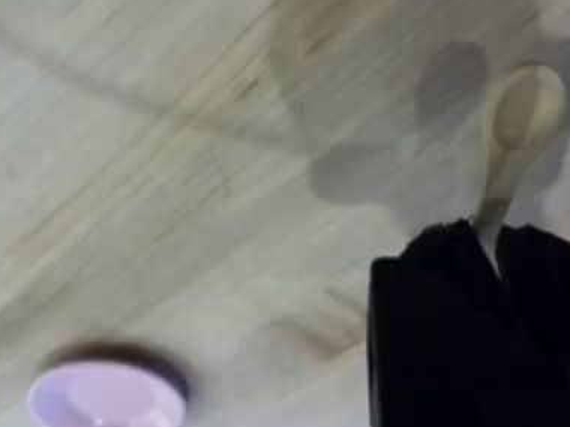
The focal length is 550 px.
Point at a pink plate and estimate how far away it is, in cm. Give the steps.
Position in the image: (104, 403)
Edges: (29, 405), (185, 405)
Apparent size = 185 − 29 = 156 px
True size ≈ 7.9 cm
Distance from the camera = focal length × true size / apparent size = 550 × 7.9 / 156 = 27.9 cm
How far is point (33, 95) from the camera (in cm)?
19.5
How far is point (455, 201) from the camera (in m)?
0.24
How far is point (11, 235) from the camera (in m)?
0.23
